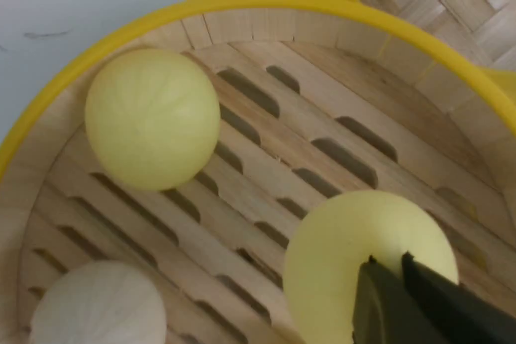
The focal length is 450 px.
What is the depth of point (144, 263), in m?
0.201
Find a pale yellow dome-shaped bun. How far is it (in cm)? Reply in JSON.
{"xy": [367, 223], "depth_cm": 12.6}
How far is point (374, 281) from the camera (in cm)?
9.9
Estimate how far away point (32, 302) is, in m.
0.204
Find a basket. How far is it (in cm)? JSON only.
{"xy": [363, 110], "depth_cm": 19.5}
